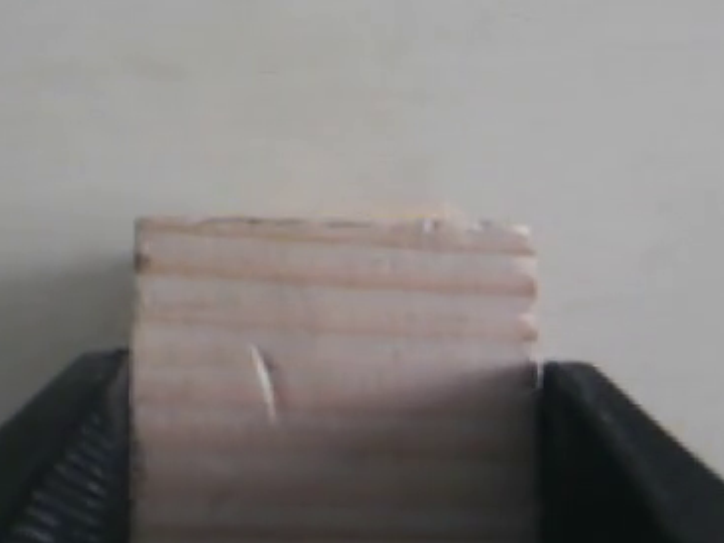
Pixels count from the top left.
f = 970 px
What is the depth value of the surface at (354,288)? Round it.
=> 11 centimeters
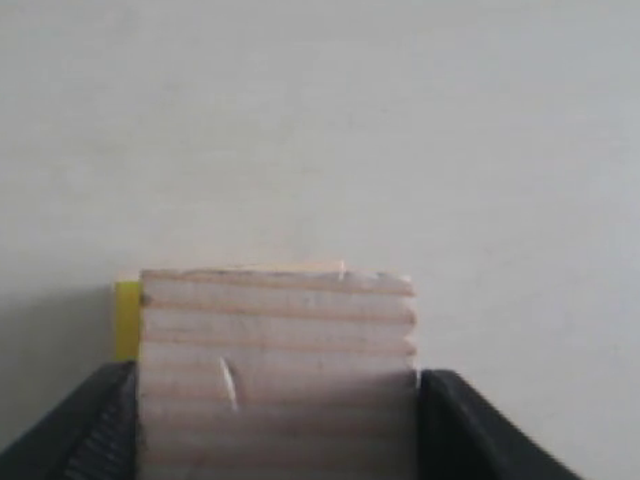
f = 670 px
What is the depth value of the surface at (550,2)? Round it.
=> 35 centimeters
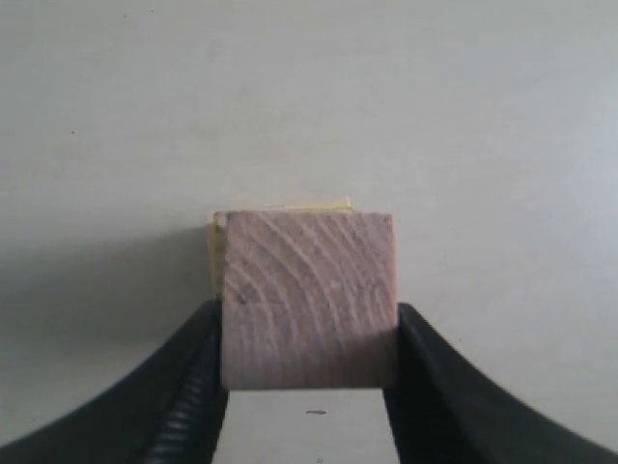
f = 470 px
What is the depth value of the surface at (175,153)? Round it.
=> 33 centimeters
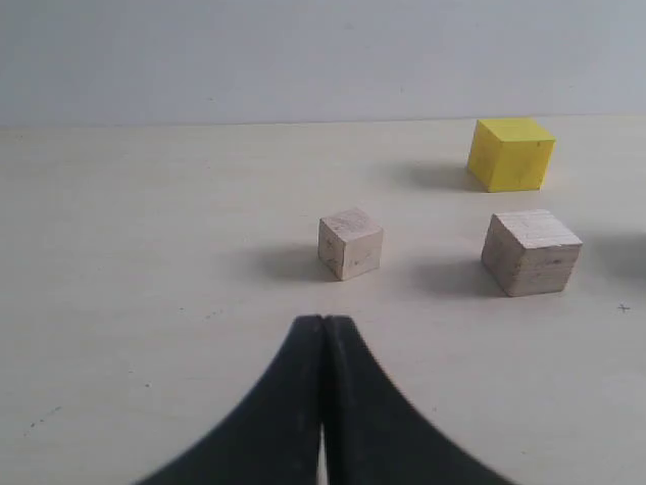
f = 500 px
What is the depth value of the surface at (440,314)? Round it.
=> 39 centimeters
